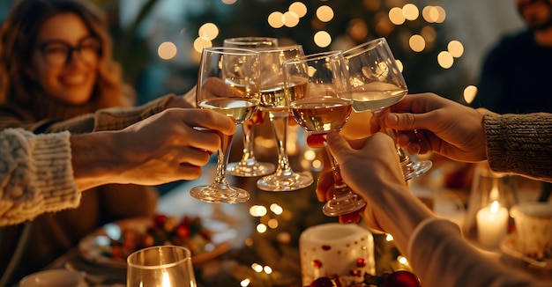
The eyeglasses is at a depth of 6.7ft.
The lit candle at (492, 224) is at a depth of 5.6ft.
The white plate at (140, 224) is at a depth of 5.8ft.
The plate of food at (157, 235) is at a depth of 5.7ft.
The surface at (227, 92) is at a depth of 4.2ft.
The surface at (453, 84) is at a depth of 7.4ft.
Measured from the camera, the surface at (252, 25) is 7.2ft away.
